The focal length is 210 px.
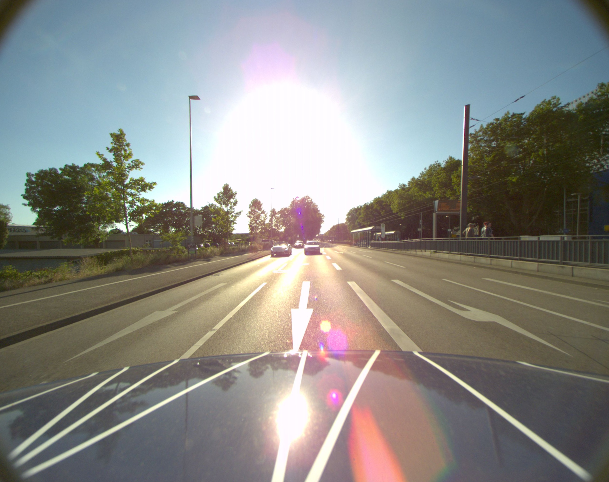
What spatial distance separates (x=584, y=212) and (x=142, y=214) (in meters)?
76.2

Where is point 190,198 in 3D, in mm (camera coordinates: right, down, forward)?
(-8608, -3363, 15978)

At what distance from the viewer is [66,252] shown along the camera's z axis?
72.2 feet

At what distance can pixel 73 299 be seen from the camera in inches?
229

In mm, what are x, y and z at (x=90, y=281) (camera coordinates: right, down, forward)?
(-8300, 1460, 8233)

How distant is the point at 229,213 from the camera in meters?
24.8

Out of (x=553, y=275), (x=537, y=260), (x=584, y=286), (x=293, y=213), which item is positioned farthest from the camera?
(x=293, y=213)

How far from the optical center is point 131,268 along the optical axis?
1055 centimetres

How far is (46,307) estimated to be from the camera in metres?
5.18

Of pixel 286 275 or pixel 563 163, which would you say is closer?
pixel 286 275

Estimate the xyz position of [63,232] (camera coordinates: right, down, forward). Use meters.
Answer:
(-33.64, -1.55, 29.73)

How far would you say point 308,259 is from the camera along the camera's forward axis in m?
18.4

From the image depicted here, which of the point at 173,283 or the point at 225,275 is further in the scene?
the point at 225,275

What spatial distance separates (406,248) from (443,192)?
32351mm

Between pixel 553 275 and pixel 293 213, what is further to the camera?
pixel 293 213

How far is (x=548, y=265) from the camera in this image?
749cm

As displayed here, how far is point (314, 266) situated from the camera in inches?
499

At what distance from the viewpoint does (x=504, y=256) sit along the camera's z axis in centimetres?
912

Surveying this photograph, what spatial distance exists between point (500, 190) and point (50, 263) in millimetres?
53409

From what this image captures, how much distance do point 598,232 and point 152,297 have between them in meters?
73.6

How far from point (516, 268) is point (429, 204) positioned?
4731 centimetres

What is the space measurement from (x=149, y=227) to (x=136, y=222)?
266ft

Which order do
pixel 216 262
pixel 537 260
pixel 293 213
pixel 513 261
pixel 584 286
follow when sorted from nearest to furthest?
pixel 584 286
pixel 537 260
pixel 513 261
pixel 216 262
pixel 293 213
